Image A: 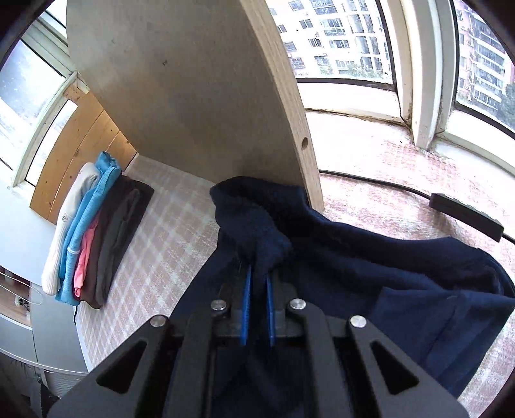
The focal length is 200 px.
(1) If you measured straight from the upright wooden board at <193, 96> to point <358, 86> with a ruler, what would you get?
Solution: It's about 177 mm.
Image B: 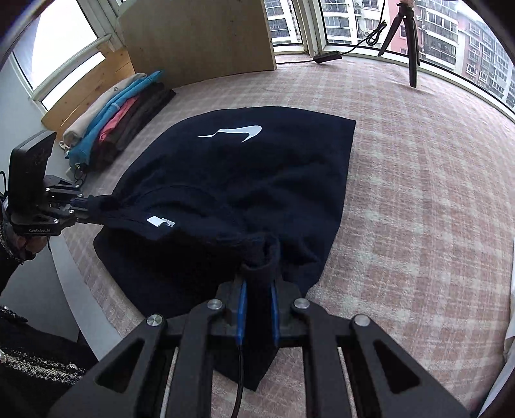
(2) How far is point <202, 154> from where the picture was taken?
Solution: Approximately 207 mm.
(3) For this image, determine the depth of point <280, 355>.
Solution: I'd say 125 mm.
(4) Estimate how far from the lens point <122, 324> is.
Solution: The camera is 168 mm from point <122, 324>.
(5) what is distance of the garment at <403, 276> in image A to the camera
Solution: 96 mm, roughly.
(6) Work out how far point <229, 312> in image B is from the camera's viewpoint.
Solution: That's 81 mm.
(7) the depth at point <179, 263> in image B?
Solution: The camera is 161 mm from point <179, 263> in image B.
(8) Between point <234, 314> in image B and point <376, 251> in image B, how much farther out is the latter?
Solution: Close to 64 mm.
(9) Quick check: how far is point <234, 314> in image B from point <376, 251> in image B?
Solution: 129 mm or so.
